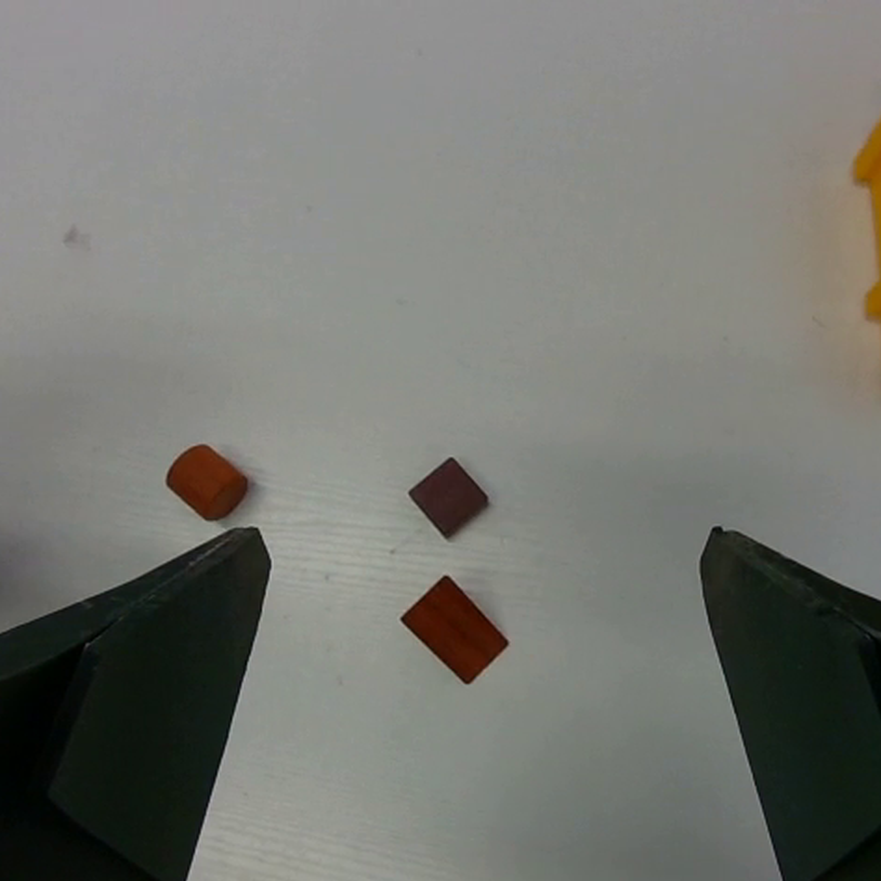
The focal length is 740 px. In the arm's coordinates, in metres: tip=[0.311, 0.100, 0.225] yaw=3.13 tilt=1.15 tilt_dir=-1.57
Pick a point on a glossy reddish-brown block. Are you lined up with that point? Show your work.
Glossy reddish-brown block: pixel (445, 621)
Going straight down, the gripper lands at: (493, 618)
Gap right in the image ~ -0.022 m
Gap up in the image ~ -0.002 m
Image right, in the arm's axes = (cos(yaw), sin(yaw)) = (cos(3.13), sin(3.13)) = (-1.000, 0.012)
Image up, in the arm's axes = (-sin(yaw), cos(yaw)) = (-0.012, -1.000)
Move = gap right * image right + gap up * image up = -0.022 * (-1.000, 0.012) + (-0.002) * (-0.012, -1.000) = (0.022, 0.002) m
New position = tip + move = (0.311, 0.100) + (0.022, 0.002) = (0.333, 0.102) m
Distance to move = sqrt(0.022**2 + 0.002**2) = 0.022 m
Lined up (within 0.02 m)? 0.022 >= 0.02, so no
